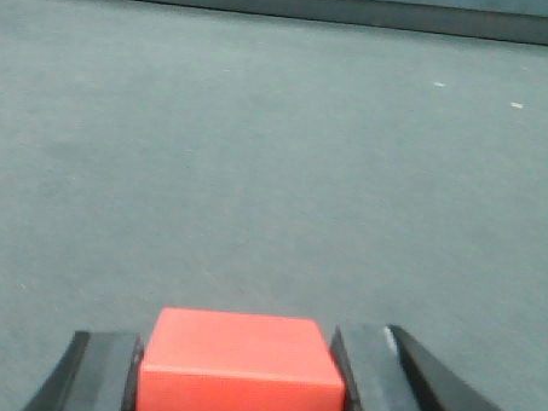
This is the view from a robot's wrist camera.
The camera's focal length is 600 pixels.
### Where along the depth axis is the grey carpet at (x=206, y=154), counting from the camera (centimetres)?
Roughly 62.7 cm.

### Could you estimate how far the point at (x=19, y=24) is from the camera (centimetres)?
I'd estimate 88.8 cm.

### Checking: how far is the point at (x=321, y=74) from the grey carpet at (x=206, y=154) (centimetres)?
~25.0 cm

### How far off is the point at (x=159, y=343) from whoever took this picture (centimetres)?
Somewhere near 10.6 cm.

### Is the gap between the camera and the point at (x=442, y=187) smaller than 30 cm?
no

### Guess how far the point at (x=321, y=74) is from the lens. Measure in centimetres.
Around 80.1 cm.

